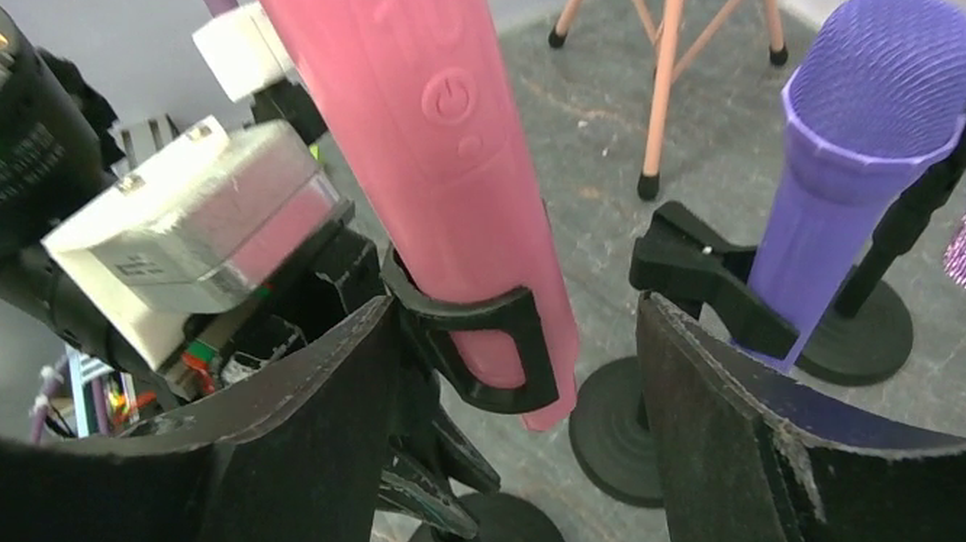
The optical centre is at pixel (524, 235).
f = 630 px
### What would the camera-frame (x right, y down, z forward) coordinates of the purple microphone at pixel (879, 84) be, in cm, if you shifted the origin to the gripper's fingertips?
(9.7, -5.7, 1.8)

